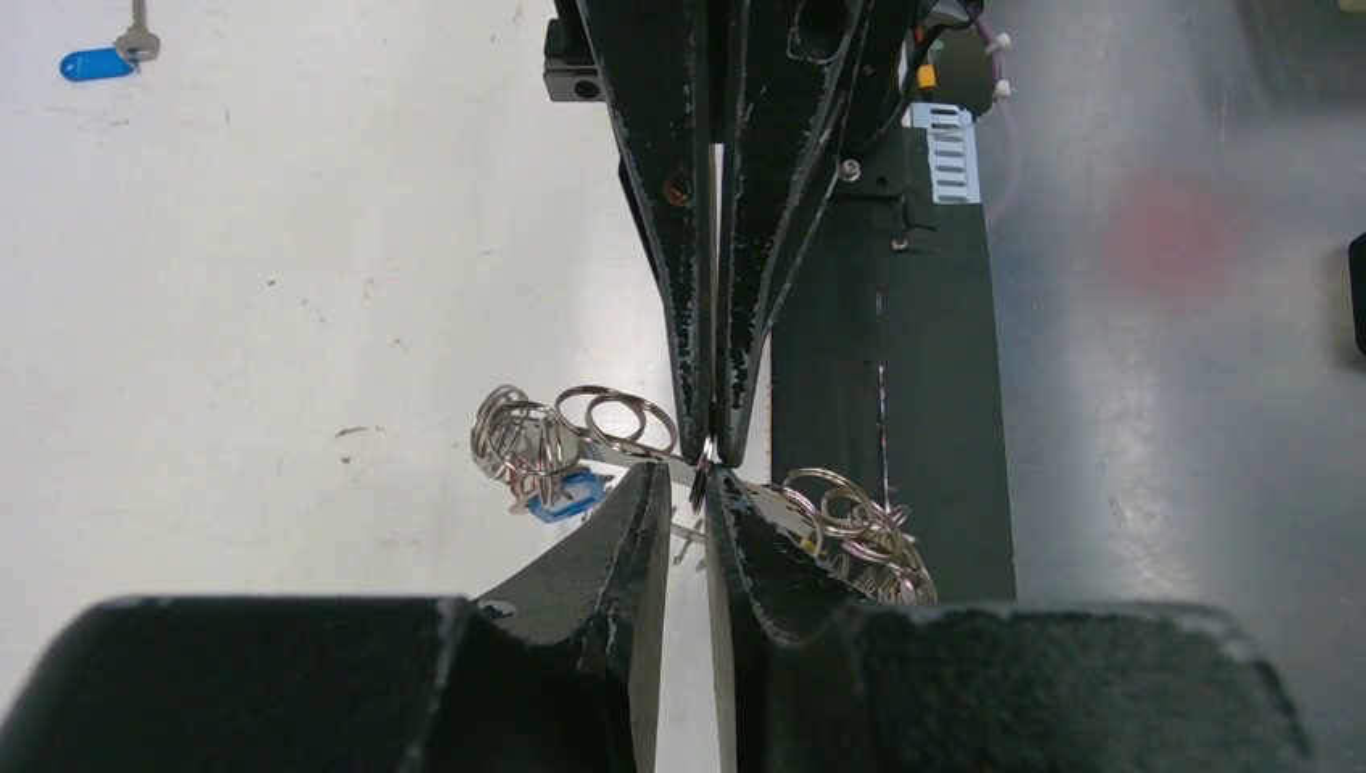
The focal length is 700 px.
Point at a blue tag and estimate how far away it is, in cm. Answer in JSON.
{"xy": [87, 65], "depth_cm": 44.4}
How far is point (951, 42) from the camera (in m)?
0.455
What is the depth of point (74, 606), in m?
0.357
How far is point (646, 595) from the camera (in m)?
0.095
